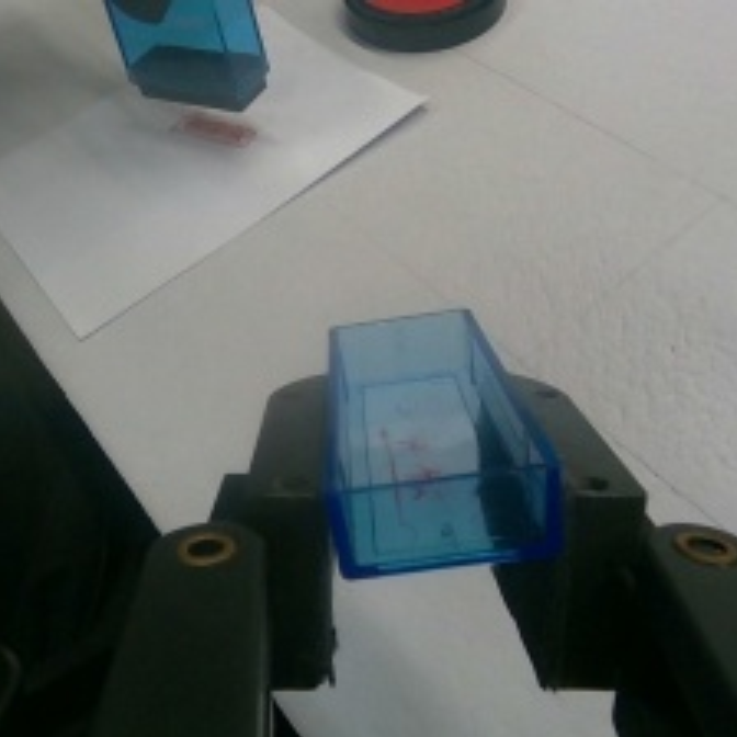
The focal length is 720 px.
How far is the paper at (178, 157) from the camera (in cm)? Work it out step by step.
Physical size ≈ 14.7 cm
Edge pixels: (23, 261), (329, 57)
Size in the image = √((329 − 23)² + (261 − 57)²) = 368 px
Distance from the camera = focal length × physical size ÷ size in the image = 720 × 14.7 ÷ 368 = 28.8 cm
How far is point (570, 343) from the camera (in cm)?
20.7
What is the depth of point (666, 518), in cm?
17.6
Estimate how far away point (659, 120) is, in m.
0.25
